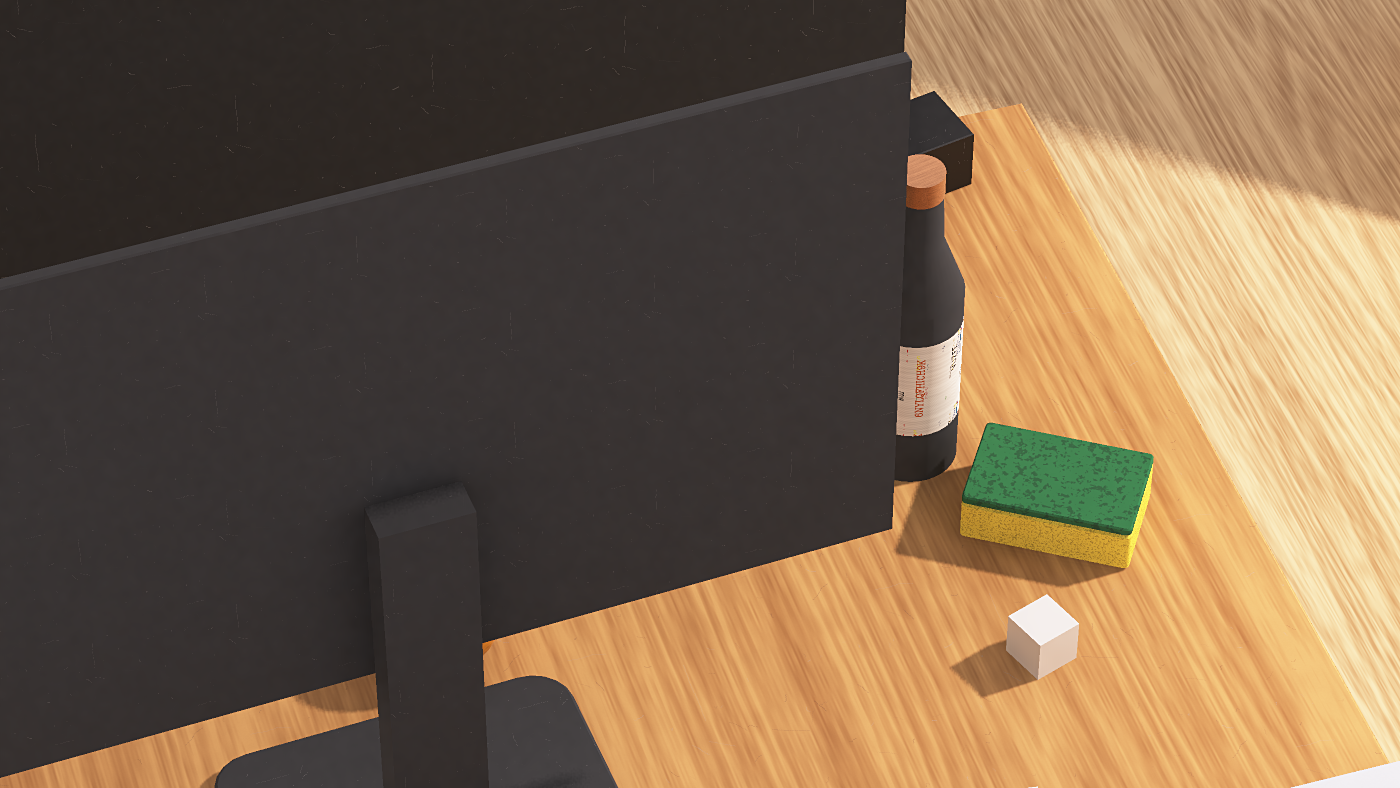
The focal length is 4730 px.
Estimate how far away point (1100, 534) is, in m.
2.87
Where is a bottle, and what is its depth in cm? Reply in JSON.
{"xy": [928, 331], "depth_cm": 284.7}
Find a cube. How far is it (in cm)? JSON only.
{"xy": [1042, 637], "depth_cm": 280.1}
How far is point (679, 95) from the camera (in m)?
3.44
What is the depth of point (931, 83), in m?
4.32
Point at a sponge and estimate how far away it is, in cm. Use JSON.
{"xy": [1056, 495], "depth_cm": 287.8}
